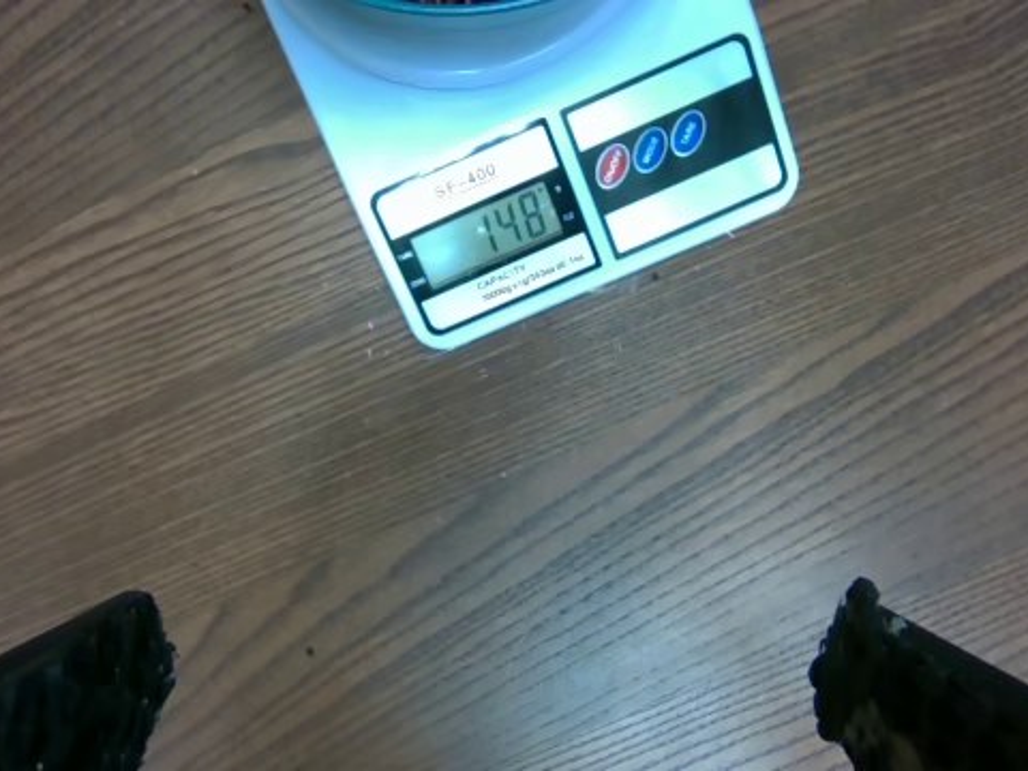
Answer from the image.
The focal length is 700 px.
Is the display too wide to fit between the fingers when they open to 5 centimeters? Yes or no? no
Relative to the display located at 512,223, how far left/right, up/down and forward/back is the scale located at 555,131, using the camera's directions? 1.5 centimeters to the right, then 3.1 centimeters up, then 0.8 centimeters back
